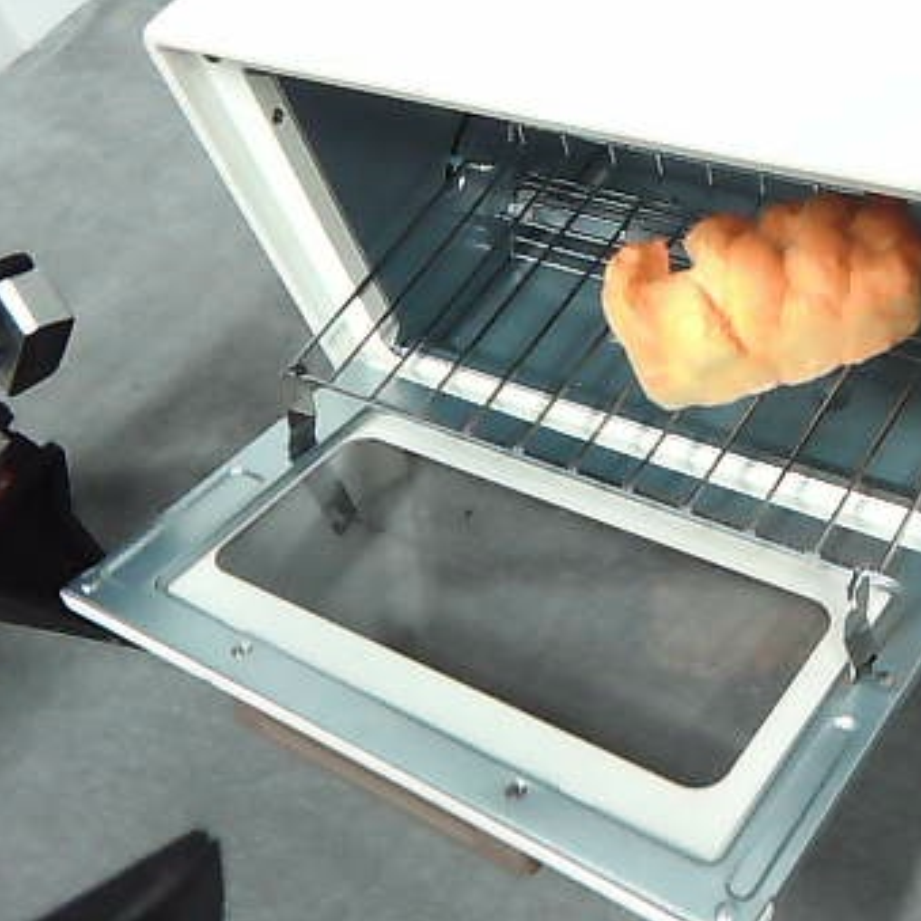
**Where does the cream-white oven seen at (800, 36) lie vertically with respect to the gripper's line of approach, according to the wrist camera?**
Up 87 mm.

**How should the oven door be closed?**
Swing it gently upward by its outer edge, keeping the gripper clear of the hinge side and the rack.

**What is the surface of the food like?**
It has a bumpy, lobed surface that looks braided.

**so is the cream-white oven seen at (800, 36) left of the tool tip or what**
No.

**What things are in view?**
An open white toaster oven, a bread-like item on its wire rack, and dark gripper parts at the left edge are in view.

